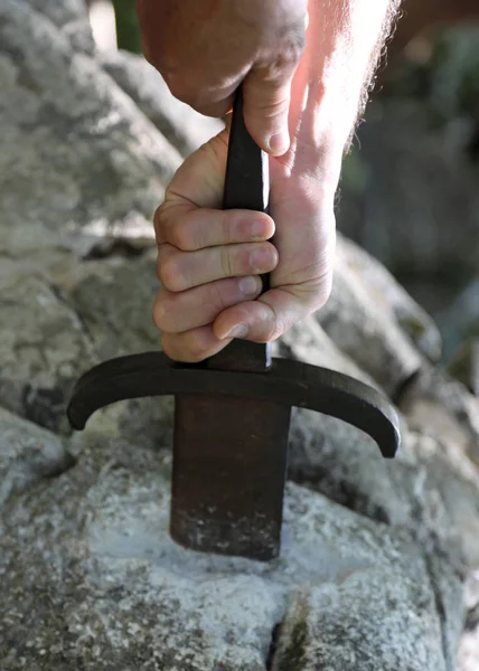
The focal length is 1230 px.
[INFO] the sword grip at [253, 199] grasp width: 24 mm
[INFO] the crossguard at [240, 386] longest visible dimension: 188 mm
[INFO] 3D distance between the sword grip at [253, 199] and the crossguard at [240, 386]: 116 mm
